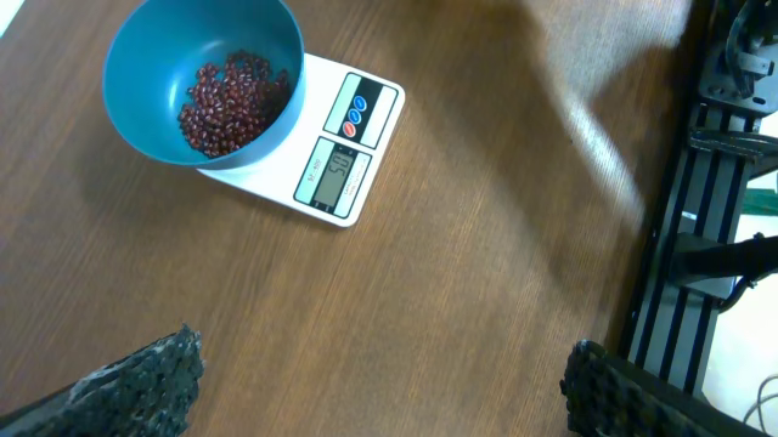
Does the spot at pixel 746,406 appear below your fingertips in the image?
Yes.
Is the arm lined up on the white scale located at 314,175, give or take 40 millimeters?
no
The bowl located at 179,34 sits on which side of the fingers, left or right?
Left.
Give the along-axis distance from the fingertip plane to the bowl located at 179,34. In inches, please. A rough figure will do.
Close to 13 inches.
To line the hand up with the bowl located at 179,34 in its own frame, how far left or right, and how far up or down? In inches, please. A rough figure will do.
Shift 8 inches left and 3 inches up.
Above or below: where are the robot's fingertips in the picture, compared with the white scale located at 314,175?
In the picture, the robot's fingertips are below the white scale located at 314,175.
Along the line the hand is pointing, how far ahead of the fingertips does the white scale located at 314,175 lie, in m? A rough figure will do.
Close to 0.28 meters.
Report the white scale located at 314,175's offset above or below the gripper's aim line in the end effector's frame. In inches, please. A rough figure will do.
You'd move 2 inches down.
